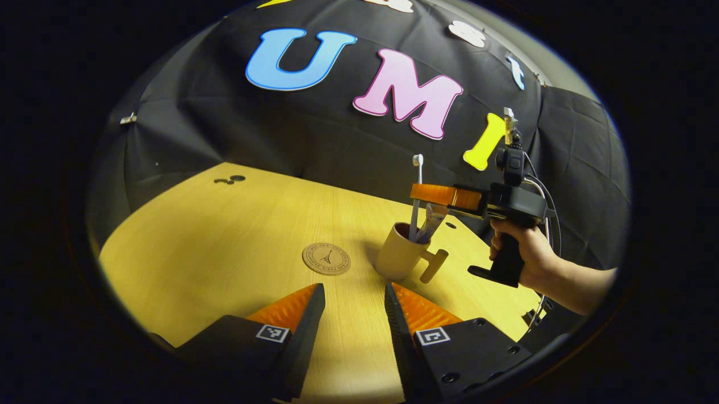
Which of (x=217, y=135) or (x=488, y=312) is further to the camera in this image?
(x=217, y=135)

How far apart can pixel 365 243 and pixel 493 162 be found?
29.67 inches

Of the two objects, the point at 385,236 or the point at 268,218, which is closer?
the point at 268,218

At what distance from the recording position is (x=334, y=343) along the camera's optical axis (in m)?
0.153

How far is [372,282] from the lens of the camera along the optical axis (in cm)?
28.2

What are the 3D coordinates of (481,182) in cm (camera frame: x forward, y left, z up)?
(73.1, -58.4, 11.0)

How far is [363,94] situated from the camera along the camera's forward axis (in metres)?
0.485

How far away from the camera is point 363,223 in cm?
47.3

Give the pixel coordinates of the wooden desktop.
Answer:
[223,236]

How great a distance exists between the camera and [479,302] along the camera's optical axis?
10.89 inches

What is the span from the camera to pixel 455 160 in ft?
2.165

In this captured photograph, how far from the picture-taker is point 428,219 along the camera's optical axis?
0.270 meters

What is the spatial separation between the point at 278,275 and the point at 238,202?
24.9 centimetres

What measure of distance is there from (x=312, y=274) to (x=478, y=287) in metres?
0.399

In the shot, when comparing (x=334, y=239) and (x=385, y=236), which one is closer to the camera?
(x=334, y=239)

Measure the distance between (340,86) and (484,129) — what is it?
610mm

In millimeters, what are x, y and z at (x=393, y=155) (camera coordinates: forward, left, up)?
(629, -121, 190)

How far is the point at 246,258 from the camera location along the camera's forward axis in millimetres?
232
